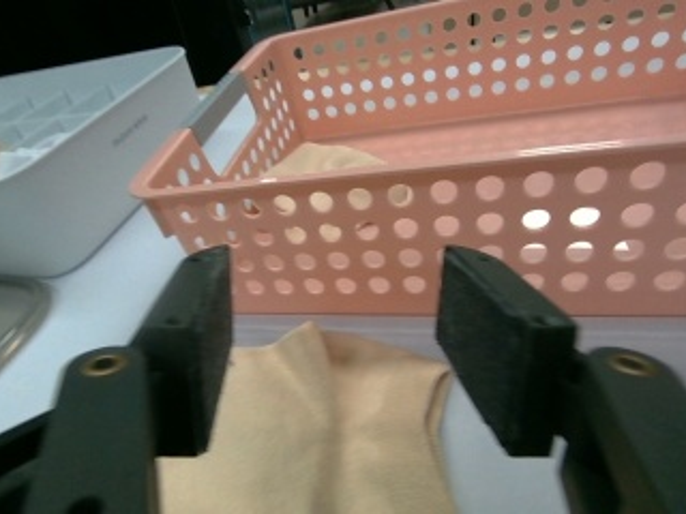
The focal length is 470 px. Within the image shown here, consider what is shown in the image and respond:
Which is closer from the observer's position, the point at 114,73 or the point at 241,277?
the point at 241,277

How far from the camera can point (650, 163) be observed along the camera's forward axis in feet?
0.48

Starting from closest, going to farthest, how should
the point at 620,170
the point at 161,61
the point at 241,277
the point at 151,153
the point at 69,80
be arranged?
1. the point at 620,170
2. the point at 241,277
3. the point at 151,153
4. the point at 161,61
5. the point at 69,80

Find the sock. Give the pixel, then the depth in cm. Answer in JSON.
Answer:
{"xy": [318, 427], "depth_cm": 18.2}

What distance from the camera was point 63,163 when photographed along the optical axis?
0.919ft

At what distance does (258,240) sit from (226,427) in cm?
7.8

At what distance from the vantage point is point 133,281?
0.28 m

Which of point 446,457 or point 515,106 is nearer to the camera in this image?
point 446,457

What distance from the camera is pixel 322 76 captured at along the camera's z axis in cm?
34.6

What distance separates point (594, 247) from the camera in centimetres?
17.2

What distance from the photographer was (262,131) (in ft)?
1.01

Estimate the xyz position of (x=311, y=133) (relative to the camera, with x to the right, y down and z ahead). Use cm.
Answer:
(-2.6, -9.9, 37.3)

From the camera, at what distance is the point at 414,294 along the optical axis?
204mm

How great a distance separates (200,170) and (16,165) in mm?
147

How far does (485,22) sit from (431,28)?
3.3cm

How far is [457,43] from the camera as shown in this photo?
31.8cm

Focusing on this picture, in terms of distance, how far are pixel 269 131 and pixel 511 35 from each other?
0.17 meters

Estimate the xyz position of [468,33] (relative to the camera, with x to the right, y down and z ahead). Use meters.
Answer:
(0.081, -0.147, 0.313)
